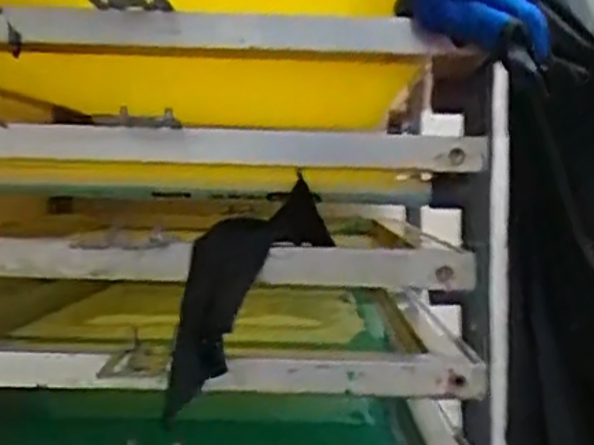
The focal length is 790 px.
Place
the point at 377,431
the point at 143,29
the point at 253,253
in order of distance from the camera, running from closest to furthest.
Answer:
1. the point at 143,29
2. the point at 253,253
3. the point at 377,431

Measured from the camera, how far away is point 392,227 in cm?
110.6

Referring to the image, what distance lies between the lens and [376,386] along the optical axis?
1.814ft

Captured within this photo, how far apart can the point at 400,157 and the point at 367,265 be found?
79mm

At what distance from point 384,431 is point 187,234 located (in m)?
0.271

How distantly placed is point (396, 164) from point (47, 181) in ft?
0.931

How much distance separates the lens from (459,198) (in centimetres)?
65.6

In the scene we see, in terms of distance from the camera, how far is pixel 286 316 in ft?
2.698

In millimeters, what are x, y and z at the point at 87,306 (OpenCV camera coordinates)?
(-208, 84, 800)

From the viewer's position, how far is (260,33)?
0.602m

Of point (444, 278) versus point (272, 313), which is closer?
point (444, 278)

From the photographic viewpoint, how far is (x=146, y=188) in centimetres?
62.8

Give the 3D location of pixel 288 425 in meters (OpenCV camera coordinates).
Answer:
(-0.008, 0.190, 0.747)

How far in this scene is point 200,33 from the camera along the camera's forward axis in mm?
623

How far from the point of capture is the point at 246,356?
56.6 cm

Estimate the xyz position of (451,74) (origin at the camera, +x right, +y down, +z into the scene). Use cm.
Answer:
(12.5, -11.9, 63.2)

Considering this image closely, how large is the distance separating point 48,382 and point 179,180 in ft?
0.572

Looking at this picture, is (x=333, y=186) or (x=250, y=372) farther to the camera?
(x=333, y=186)

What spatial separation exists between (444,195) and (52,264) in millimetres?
310

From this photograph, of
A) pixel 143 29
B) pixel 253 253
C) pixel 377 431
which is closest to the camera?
pixel 143 29

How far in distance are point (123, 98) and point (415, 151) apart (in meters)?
0.375

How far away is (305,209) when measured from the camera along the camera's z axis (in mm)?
661
